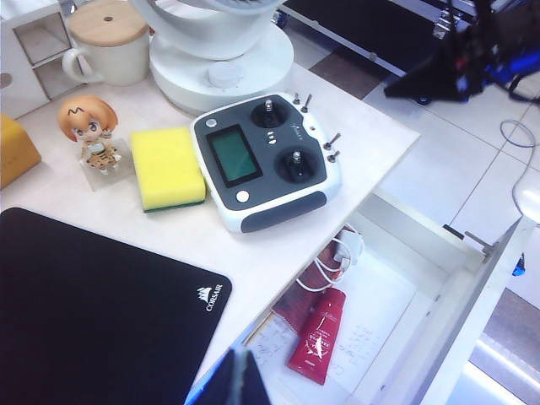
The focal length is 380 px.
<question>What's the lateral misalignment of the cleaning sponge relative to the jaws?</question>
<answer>Probably 12.1 centimeters left.</answer>
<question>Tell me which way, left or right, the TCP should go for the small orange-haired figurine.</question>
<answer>I'm going with left.</answer>
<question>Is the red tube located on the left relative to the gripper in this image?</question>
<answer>No.</answer>
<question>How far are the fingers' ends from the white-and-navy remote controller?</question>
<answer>Around 35.1 centimeters, I'd say.</answer>
